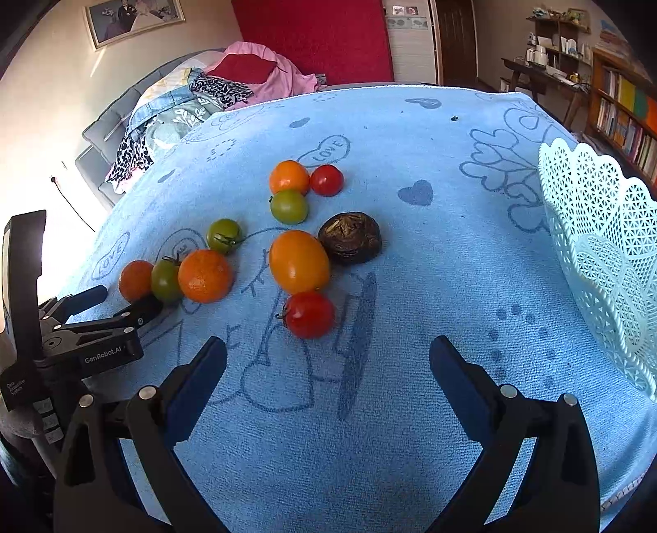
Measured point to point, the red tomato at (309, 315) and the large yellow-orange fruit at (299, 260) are 0.031 m apart.
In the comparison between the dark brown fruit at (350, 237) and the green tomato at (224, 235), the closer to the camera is the dark brown fruit.
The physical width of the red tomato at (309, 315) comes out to 0.028 m.
